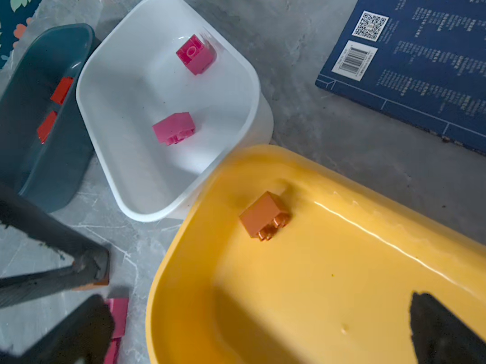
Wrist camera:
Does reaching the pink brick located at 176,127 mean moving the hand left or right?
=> Left, no doubt.
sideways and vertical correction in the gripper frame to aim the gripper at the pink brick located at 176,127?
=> The sideways and vertical offset from the gripper's axis to the pink brick located at 176,127 is 8.3 centimeters left and 4.6 centimeters down.
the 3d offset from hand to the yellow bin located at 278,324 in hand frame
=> 1.8 centimeters right, 13.9 centimeters down and 9.0 centimeters forward in the hand's frame.
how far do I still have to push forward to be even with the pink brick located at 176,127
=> 23.1 centimeters more.
